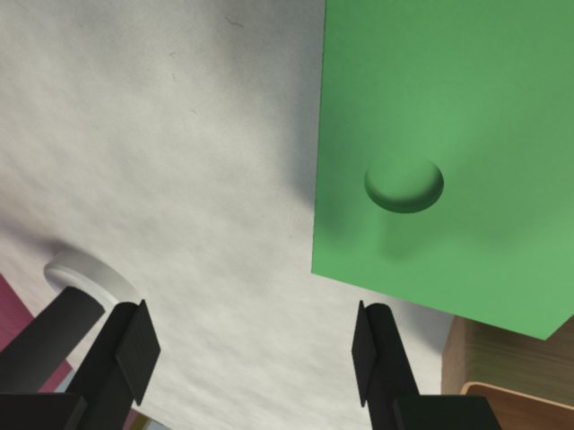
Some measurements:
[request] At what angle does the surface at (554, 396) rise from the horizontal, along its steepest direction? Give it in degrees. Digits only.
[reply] 89
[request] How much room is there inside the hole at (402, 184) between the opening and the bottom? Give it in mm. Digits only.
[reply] 3
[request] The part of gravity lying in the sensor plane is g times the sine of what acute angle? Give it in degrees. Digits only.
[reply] 47
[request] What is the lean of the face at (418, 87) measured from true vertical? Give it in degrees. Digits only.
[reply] 90
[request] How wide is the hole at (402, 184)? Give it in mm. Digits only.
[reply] 21
